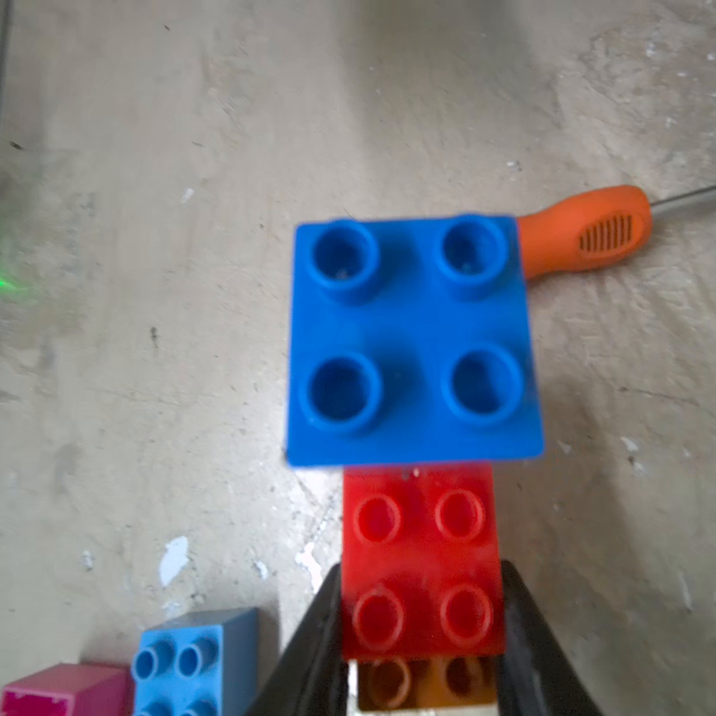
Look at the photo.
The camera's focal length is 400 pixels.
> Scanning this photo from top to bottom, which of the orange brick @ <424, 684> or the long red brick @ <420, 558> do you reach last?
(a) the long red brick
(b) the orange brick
b
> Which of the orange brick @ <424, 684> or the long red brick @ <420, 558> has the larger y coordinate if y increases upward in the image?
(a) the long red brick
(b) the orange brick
a
